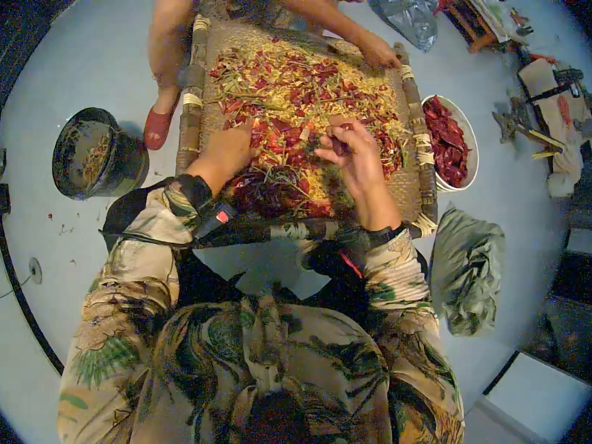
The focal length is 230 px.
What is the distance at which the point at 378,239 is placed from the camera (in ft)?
1.069

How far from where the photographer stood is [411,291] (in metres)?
0.318

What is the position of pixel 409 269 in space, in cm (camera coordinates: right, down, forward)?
(17.8, 7.4, 32.0)

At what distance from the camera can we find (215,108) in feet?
1.394

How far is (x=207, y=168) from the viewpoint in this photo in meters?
0.305

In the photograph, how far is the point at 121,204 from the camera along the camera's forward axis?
0.278 meters

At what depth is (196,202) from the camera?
287 millimetres

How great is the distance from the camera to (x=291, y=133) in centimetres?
46.8

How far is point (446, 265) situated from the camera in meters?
0.785

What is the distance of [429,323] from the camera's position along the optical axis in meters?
0.272
